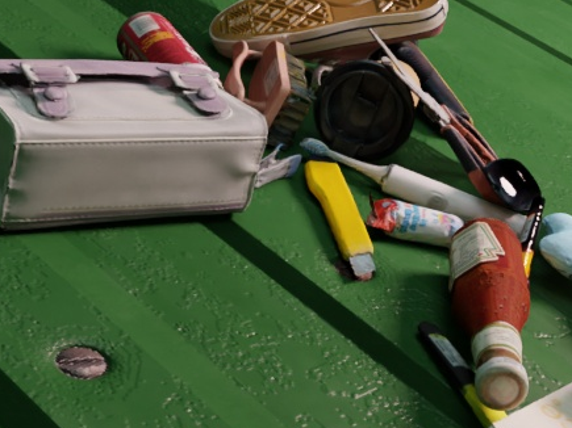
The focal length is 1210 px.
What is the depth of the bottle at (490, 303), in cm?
85.9
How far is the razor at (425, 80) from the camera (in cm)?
125.7
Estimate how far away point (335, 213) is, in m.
0.964
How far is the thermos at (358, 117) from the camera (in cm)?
112.4
